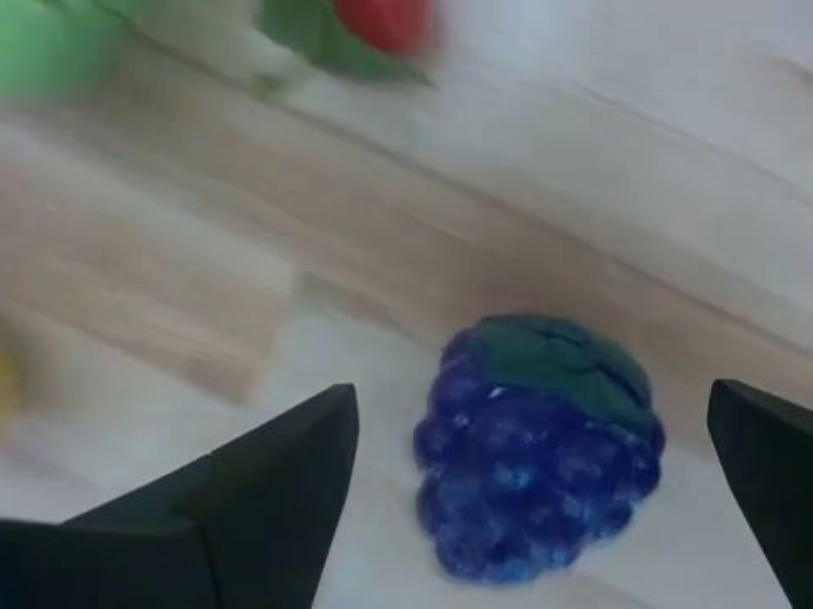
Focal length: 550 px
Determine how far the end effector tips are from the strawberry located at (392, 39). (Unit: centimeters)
7.4
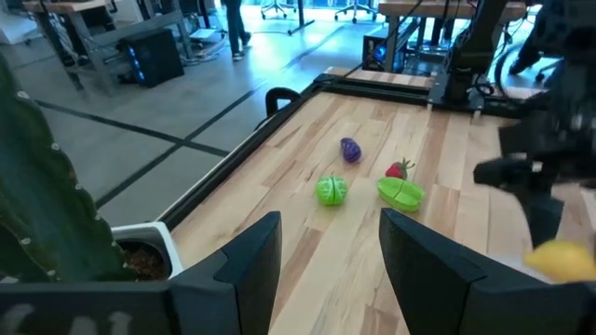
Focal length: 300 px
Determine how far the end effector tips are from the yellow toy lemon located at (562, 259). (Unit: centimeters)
32.0
